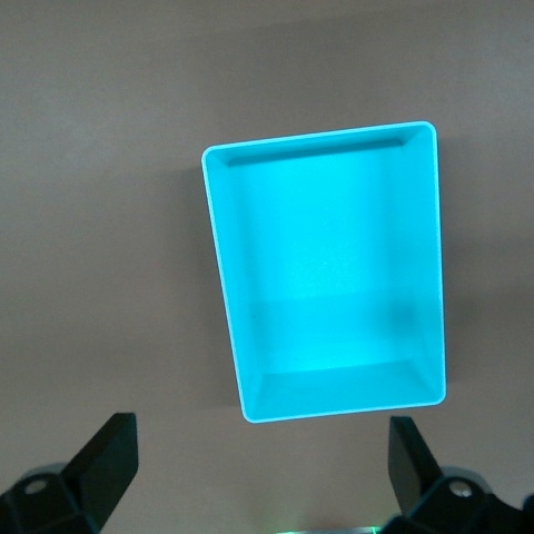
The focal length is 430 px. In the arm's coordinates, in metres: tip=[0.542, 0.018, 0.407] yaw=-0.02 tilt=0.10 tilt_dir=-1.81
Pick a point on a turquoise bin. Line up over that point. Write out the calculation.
Turquoise bin: at (328, 270)
Spot straight below the gripper: (290, 250)
Error right in the image: about 0.050 m
Error up in the image: about -0.027 m
Image right, in the arm's axes = (cos(yaw), sin(yaw)) = (cos(-0.02), sin(-0.02)) = (1.000, -0.020)
Image up, in the arm's axes = (-sin(yaw), cos(yaw)) = (0.020, 1.000)
Move = error right * image right + error up * image up = 0.050 * (1.000, -0.020) + (-0.027) * (0.020, 1.000) = (0.049, -0.028) m
New position = tip + move = (0.542, 0.018) + (0.049, -0.028) = (0.591, -0.010) m
Distance to move = sqrt(0.049^2 + (-0.028)^2) = 0.056 m
Lined up already (within 0.02 m)? 0.056 >= 0.02, so no
